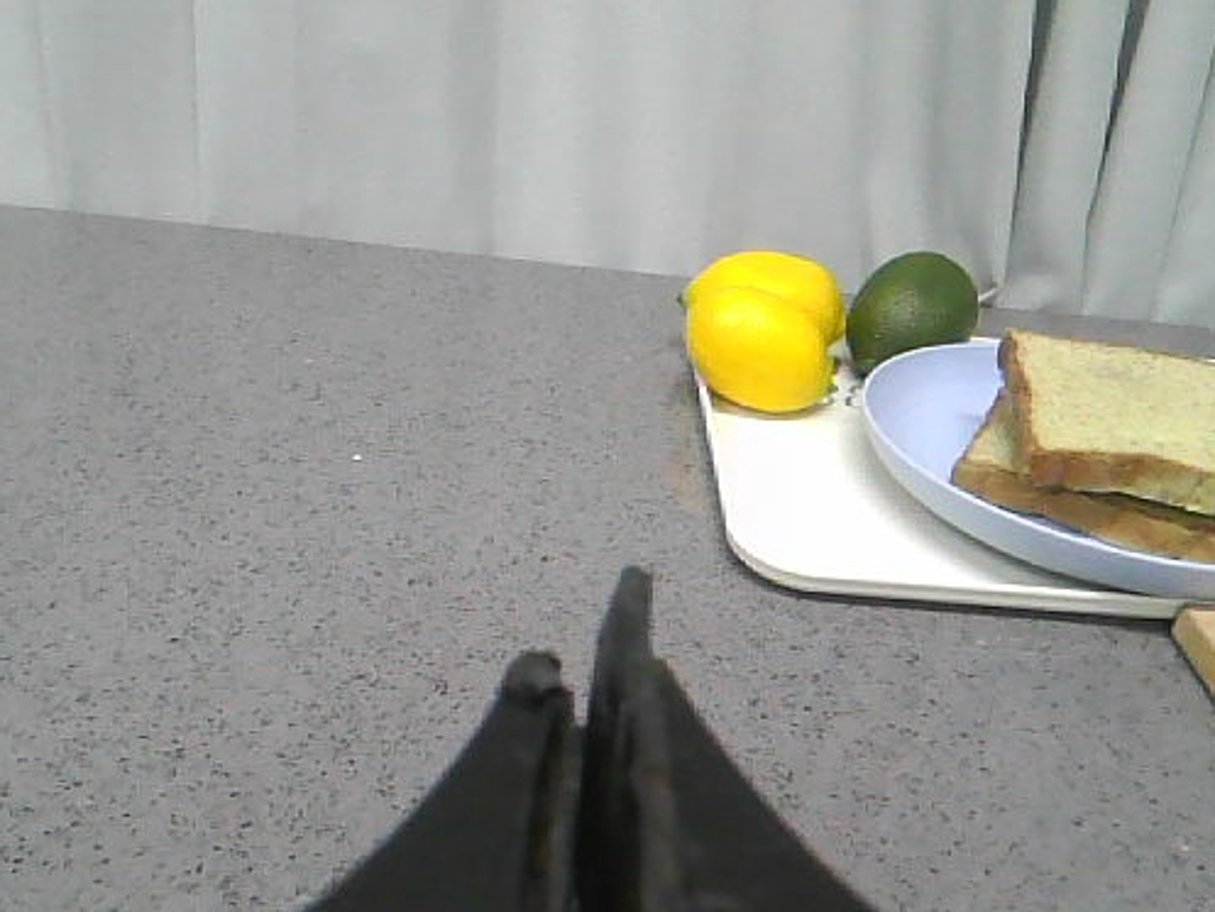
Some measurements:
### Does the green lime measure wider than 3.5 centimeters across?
Yes.

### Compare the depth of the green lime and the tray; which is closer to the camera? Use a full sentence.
For the green lime versus the tray, closer to the camera is the tray.

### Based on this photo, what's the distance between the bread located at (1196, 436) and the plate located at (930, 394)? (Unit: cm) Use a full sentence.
The estimated distance from the plate located at (930, 394) to the bread located at (1196, 436) is 14.7 centimeters.

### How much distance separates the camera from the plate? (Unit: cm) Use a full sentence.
In this image, the depth of the plate is roughly 63.5 centimeters.

